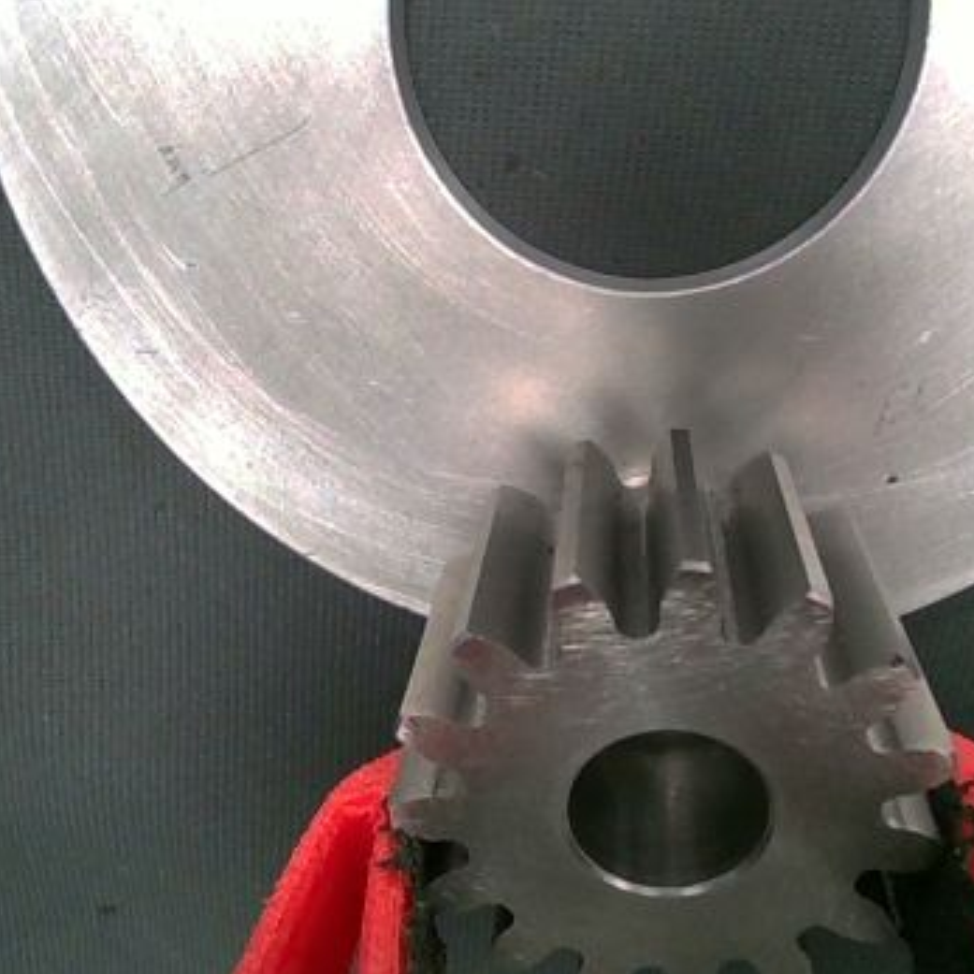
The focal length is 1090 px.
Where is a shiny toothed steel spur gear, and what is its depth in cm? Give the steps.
Position in the image: (756, 776)
Edges: (419, 662), (930, 786)
Size in the image = √((930 - 419)² + (786 - 662)²) = 526 px
Actual size ≈ 3.8 cm
Distance = focal length × actual size / size in the image = 1090 × 3.8 / 526 = 7.9 cm
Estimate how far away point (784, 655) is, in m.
0.073
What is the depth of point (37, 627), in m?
0.131
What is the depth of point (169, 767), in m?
0.137
